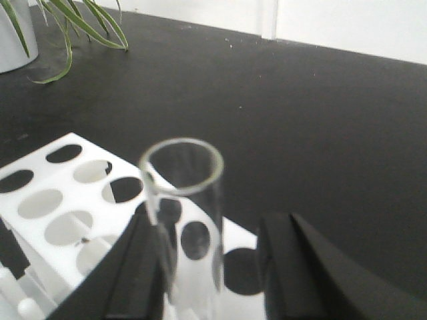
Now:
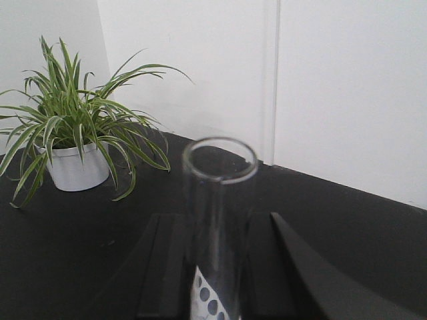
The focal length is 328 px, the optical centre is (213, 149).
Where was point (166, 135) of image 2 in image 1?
[126, 13]
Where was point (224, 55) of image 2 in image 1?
out of view
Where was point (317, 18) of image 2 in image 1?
out of view
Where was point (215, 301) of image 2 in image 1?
out of view
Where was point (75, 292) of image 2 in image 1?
out of view
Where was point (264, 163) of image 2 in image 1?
[262, 36]
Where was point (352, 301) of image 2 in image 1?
on the gripper
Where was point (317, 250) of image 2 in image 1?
[352, 136]
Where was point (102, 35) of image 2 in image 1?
out of view
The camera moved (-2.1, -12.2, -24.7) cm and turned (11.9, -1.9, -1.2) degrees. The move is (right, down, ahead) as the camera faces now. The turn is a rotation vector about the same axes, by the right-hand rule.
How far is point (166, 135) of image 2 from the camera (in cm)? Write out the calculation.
Same point in image 1: (126, 13)
Lens distortion: small
Without the rotation = (126, 13) rotated by (-11.9, 1.9, 1.2) degrees = (144, 87)
Disparity in y = 87 − 135 = -48 px
Pixels from centre = 87 − 149 = -62 px
Depth = (focal length × move down − pixels from centre × move ahead) ÷ disparity = (328 × (-12.2) − (-62) × (-24.7)) ÷ (-48) = (-4001.6 − 1531.4) ÷ (-48) = -5533 ÷ (-48) = 115.3 cm
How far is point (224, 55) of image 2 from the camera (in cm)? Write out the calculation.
Same point in image 1: out of view, so can't triangulate
Estimated depth ≈ 91.7 cm
